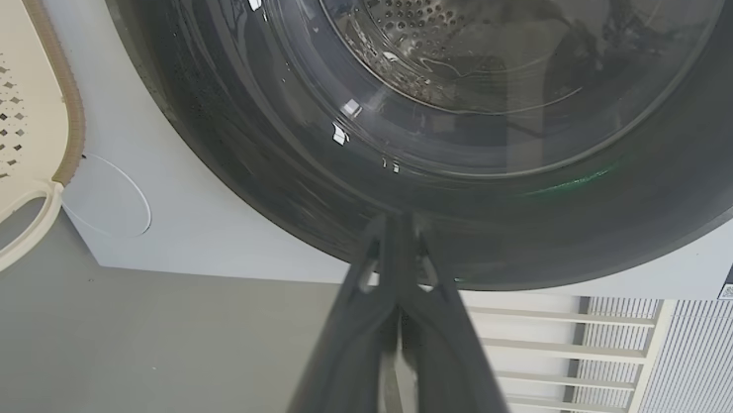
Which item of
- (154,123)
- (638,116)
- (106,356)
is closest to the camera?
(638,116)

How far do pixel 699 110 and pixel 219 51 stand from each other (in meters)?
0.313

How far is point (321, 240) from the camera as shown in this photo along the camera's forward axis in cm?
39.6

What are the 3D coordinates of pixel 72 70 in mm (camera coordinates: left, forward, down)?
(234, 394, -108)

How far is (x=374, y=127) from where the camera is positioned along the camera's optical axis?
36.3 centimetres

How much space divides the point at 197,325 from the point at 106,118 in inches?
17.71

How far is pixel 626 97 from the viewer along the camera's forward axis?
0.989ft

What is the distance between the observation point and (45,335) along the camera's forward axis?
531 millimetres

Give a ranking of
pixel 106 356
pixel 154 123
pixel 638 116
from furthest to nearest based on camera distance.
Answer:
pixel 106 356, pixel 154 123, pixel 638 116

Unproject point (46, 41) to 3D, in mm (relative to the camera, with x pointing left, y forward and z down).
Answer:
(237, 362, -122)

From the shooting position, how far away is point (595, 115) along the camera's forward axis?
0.317m

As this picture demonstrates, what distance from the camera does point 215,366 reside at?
2.775ft

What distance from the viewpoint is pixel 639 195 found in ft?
1.057

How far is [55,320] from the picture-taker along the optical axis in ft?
1.781

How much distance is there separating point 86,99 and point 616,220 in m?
0.428

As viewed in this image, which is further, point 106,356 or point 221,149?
point 106,356

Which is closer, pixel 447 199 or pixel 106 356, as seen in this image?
pixel 447 199

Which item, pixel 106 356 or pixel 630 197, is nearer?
pixel 630 197

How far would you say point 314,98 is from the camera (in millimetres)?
351

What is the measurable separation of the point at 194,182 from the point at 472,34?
0.277 m

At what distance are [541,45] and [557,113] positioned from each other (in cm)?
5.0

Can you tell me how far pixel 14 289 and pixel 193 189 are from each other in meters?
0.203

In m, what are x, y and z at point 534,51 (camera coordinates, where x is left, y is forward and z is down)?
(-0.115, 0.313, -0.105)
